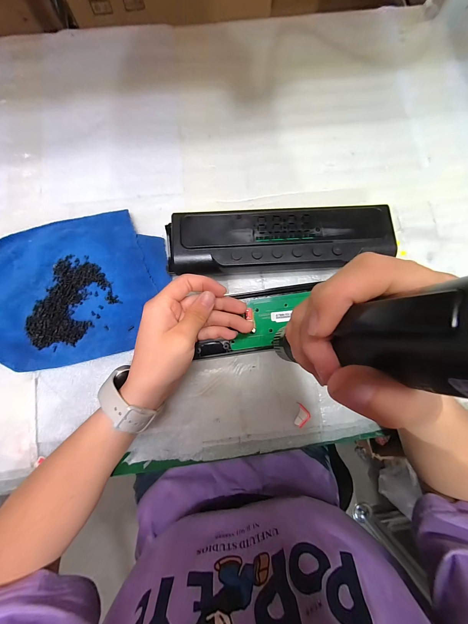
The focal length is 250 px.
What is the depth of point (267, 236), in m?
0.269
